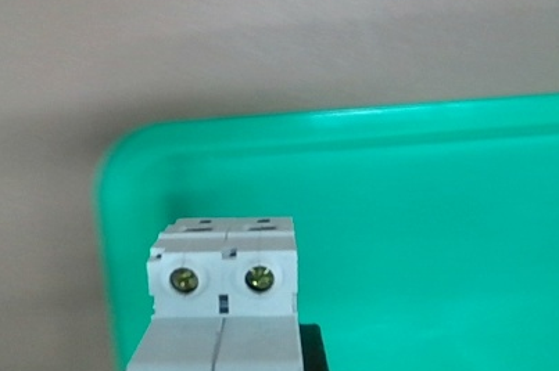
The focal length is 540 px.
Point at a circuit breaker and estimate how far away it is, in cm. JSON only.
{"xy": [221, 357], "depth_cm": 11.2}
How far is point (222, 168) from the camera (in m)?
0.28
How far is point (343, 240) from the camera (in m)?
0.29
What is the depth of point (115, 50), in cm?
26.6
